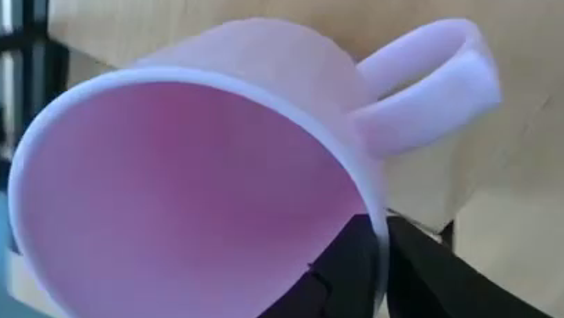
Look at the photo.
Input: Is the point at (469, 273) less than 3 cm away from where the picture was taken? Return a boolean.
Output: False
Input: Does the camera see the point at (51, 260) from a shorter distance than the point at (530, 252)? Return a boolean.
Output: True
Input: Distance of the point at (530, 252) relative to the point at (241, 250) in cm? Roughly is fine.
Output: 19
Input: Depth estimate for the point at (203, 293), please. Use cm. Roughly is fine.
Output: 14
